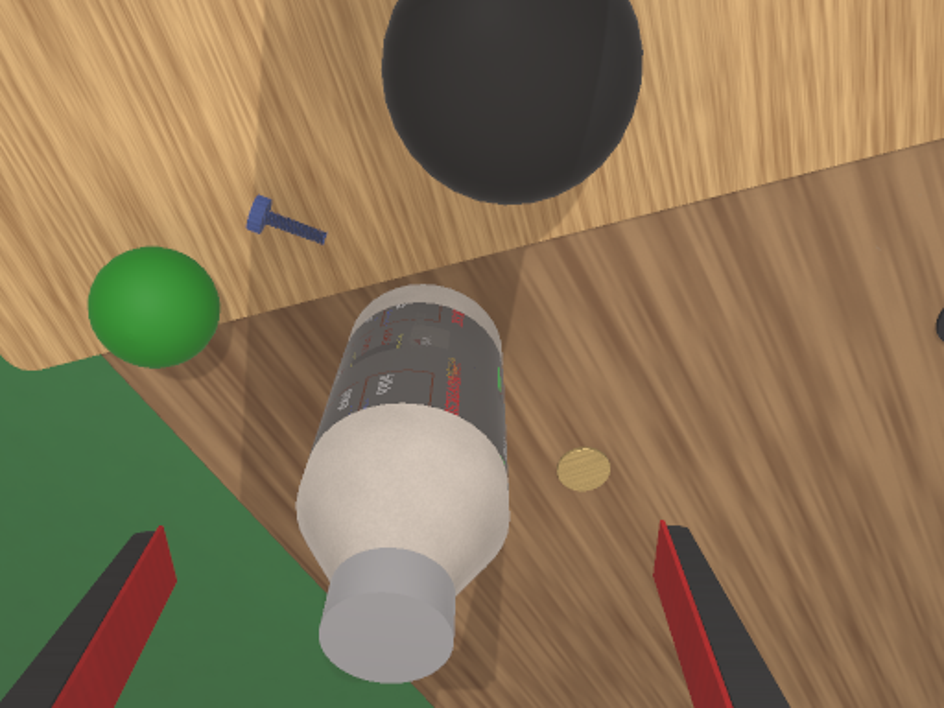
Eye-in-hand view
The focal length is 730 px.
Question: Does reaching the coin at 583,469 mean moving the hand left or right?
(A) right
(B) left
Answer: (A) right

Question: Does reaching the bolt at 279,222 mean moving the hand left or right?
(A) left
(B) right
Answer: (A) left

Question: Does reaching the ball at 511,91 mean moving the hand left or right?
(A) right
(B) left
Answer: (A) right

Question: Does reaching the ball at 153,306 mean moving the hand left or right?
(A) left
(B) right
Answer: (A) left

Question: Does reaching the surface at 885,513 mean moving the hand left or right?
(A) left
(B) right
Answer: (B) right

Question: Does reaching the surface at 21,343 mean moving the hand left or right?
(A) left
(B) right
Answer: (A) left

